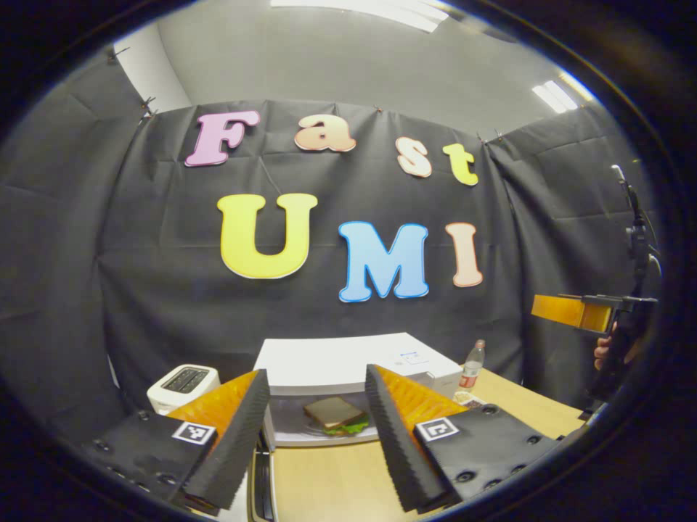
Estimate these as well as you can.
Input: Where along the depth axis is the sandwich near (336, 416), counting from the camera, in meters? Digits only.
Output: 0.450
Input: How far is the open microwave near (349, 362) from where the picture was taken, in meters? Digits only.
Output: 0.454
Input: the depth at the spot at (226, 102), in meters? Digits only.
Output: 0.736
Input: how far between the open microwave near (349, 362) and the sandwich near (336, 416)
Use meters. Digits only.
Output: 0.187
